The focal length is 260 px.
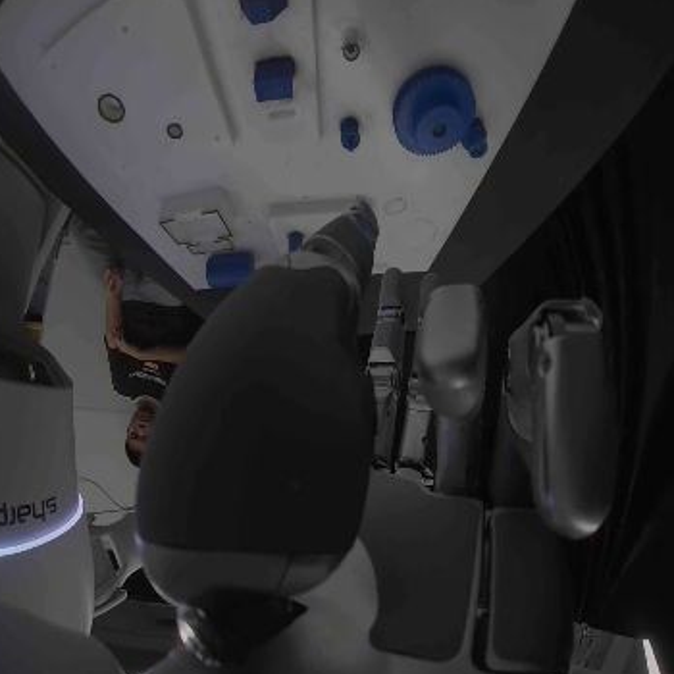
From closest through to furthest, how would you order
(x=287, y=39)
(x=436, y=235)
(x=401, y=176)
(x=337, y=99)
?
(x=287, y=39), (x=337, y=99), (x=401, y=176), (x=436, y=235)

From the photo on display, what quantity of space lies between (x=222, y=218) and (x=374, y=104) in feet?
0.515

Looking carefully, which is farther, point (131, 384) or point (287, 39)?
point (131, 384)

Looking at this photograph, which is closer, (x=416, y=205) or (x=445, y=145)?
(x=445, y=145)

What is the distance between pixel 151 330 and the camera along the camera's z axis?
1152mm

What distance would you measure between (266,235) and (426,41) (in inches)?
8.93

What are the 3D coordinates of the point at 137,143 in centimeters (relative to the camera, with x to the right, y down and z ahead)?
(-15.4, -11.5, 14.3)

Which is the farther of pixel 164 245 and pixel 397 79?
pixel 164 245

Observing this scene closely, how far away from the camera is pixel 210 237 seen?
0.251 m

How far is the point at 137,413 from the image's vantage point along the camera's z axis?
1153 mm

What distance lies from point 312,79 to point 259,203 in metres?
0.126

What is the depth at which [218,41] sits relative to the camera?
10.4 cm

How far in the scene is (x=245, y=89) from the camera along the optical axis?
12.8 cm

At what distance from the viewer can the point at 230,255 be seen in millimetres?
305

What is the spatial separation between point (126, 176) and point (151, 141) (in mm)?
49

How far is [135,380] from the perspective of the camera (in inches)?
47.66

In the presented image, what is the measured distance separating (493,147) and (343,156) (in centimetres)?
12.9

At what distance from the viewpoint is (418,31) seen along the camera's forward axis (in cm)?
10.4

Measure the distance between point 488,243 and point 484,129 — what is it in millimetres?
178

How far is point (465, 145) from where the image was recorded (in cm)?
15.6

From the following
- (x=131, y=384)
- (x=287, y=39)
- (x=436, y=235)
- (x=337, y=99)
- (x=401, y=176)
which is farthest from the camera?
(x=131, y=384)

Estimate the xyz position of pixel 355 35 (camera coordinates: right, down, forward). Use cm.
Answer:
(0.9, -13.8, 10.9)

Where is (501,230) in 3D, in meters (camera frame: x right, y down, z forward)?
(0.206, -0.105, 0.275)
